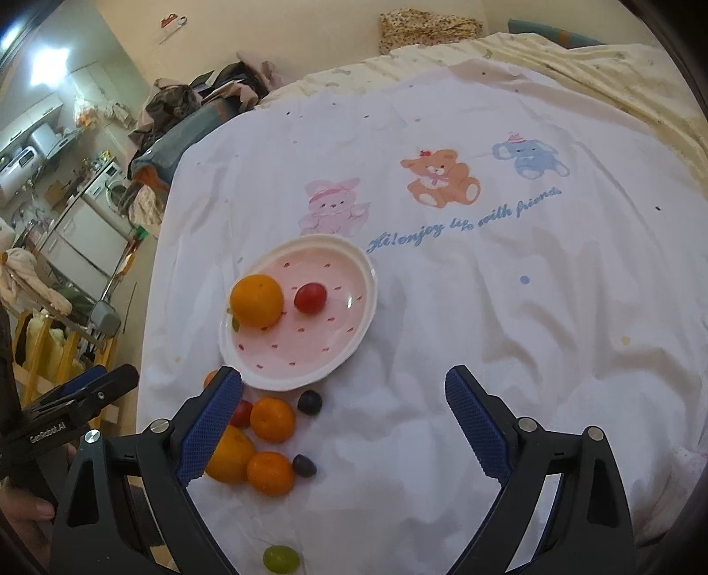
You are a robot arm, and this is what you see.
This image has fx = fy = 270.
1. Give me the depth of the spot at pixel [327, 114]. Give it in centimeters.
58.8 cm or so.
2. Is it the case that the spot at pixel [274, 481] lies farther from the camera than the spot at pixel [423, 320]? Answer yes or no.
No
3. Checking: how far is the spot at pixel [474, 459] from my camera right now? Give it in centimeters.
About 16.2 cm.
4. Estimate the camera's range to the spot at pixel [240, 496]. Give it in centimeters.
That's 19.7 cm.
5. depth check: the spot at pixel [147, 291] vs the spot at pixel [398, 194], which is farther
The spot at pixel [147, 291] is the farther one.
